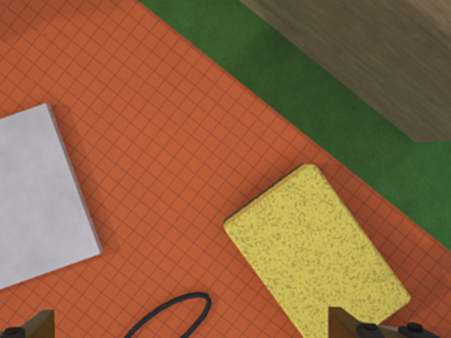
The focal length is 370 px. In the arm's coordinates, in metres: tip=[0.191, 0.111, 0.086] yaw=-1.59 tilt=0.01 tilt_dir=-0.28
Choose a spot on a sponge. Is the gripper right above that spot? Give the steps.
Sponge: pixel (314, 254)
Spot straight below the gripper: (191, 251)
Error right in the image ≈ 0.080 m
Error up in the image ≈ 0.004 m
Image right, in the arm's axes = (cos(yaw), sin(yaw)) = (cos(-1.59), sin(-1.59)) = (-0.019, -1.000)
Image up, in the arm's axes = (-sin(yaw), cos(yaw)) = (1.000, -0.019)
Move = error right × image right + error up × image up = 0.080 × (-0.019, -1.000) + 0.004 × (1.000, -0.019) = (0.002, -0.080) m
Target = tip + move = (0.191, 0.111) + (0.002, -0.080) = (0.193, 0.031) m
Distance to move = √(0.002² + (-0.080)²) = 0.080 m
Lined up (within 0.02 m)? 0.080 ≥ 0.02, so no
